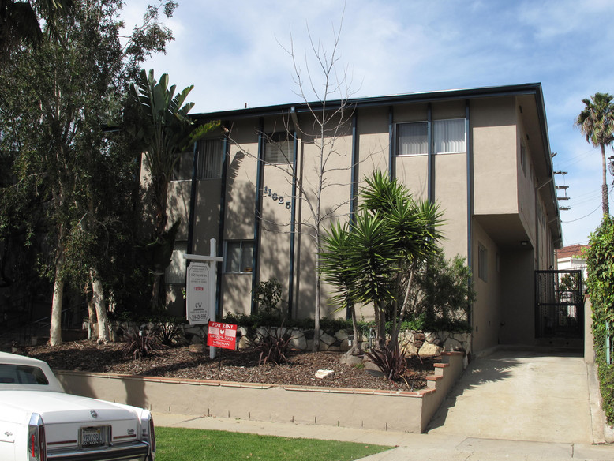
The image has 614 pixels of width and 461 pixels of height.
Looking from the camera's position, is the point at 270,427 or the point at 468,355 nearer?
the point at 270,427

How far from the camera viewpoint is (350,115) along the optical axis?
16138 mm

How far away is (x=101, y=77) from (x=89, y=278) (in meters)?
5.23

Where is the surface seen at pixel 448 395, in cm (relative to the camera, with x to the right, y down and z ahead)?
(276, 320, 1171)

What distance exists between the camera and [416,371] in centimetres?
1199

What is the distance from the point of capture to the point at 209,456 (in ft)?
25.8

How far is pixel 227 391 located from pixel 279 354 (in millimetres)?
1890

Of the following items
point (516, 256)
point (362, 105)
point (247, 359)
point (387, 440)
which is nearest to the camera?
point (387, 440)

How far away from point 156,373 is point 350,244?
15.8 ft

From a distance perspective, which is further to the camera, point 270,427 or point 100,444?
point 270,427

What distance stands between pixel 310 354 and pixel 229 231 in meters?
5.12

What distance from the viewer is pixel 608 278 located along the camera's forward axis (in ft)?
30.6

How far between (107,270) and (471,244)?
30.3 feet

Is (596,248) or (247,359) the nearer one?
(596,248)

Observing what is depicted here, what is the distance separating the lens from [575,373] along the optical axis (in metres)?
13.0

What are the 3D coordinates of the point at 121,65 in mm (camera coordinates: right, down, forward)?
(-5097, -4536, 16649)

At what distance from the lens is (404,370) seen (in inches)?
439

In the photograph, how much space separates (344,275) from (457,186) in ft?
16.1

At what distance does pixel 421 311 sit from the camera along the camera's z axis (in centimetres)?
1414

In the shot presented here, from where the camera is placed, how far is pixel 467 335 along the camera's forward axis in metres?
14.0

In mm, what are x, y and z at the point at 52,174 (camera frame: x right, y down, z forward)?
(-6252, -1388, 14888)

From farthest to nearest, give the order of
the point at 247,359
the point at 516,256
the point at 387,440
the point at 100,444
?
1. the point at 516,256
2. the point at 247,359
3. the point at 387,440
4. the point at 100,444

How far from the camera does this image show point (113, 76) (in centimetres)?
1651
